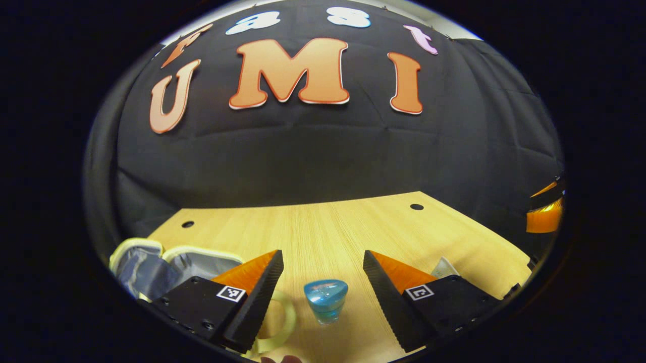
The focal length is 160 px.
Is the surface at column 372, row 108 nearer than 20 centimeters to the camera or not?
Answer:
no
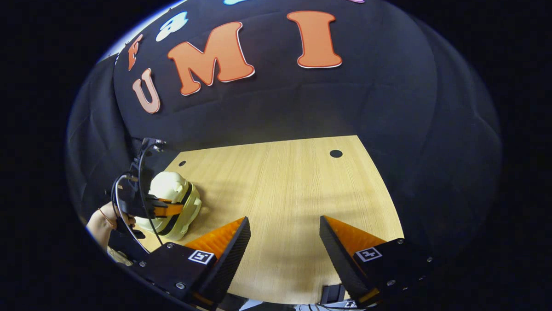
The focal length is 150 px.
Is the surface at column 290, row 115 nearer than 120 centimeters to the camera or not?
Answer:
yes
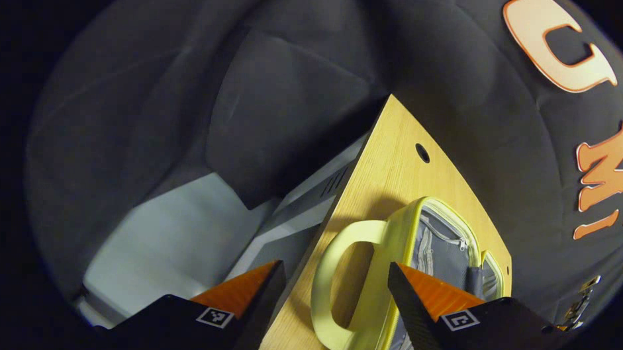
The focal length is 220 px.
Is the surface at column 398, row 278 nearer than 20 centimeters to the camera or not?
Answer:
yes
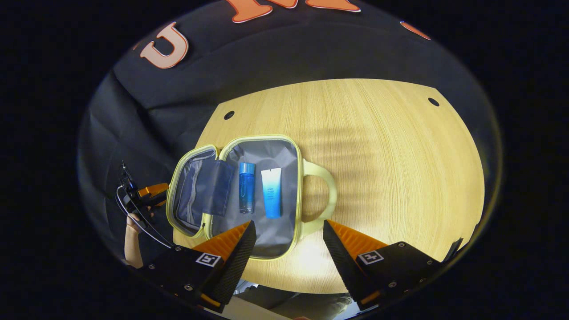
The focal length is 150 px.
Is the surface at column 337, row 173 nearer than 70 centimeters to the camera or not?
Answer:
yes
